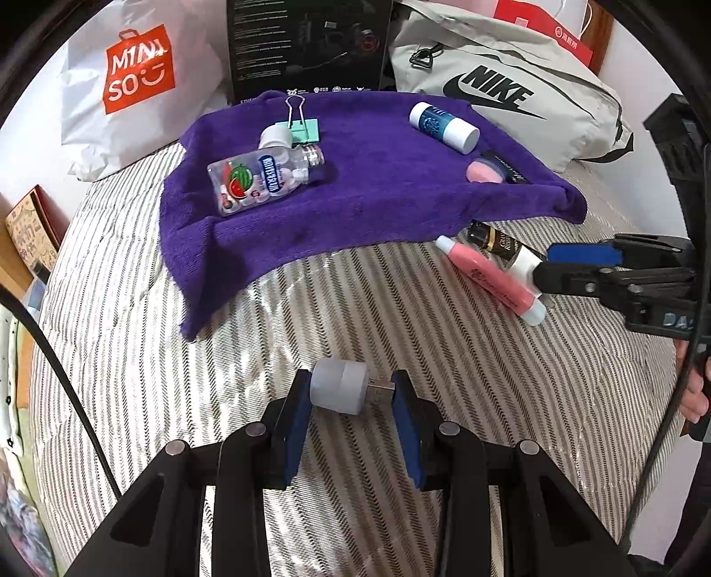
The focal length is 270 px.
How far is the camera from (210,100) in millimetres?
238

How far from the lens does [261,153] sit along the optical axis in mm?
158

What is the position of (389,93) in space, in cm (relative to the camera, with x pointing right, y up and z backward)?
(4.6, 26.3, -25.5)

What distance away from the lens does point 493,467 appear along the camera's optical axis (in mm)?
64

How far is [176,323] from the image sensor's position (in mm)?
140

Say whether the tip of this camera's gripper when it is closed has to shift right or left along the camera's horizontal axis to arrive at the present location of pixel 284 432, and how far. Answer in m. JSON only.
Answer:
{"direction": "left", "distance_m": 0.021}

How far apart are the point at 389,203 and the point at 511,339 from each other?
0.113 m

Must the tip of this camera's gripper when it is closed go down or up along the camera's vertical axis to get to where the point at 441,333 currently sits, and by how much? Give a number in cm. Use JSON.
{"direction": "up", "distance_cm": 2.1}

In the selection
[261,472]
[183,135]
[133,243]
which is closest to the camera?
[261,472]

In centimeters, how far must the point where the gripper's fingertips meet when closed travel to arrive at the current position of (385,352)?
2.4

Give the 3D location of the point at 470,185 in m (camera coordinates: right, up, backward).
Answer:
(0.080, 0.083, -0.158)

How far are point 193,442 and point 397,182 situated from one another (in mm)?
229

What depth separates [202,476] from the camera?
0.204ft

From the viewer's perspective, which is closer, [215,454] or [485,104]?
[215,454]

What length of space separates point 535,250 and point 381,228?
131mm

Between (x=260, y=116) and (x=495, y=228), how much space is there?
256 millimetres

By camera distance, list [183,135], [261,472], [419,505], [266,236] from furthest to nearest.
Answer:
[183,135], [266,236], [419,505], [261,472]

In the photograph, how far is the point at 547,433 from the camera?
12.0 cm

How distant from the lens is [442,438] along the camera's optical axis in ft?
0.240

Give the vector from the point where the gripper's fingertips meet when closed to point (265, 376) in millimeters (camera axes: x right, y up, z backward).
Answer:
(-44, 0, 0)

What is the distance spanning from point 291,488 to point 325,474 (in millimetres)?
18

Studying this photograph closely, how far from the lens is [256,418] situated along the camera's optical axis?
0.120 meters

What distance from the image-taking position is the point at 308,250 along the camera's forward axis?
16.1 centimetres

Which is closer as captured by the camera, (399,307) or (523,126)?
(399,307)

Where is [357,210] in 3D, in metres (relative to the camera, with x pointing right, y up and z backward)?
(0.003, 0.055, -0.147)

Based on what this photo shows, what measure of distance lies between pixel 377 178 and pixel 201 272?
0.158 m

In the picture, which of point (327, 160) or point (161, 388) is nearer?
point (161, 388)
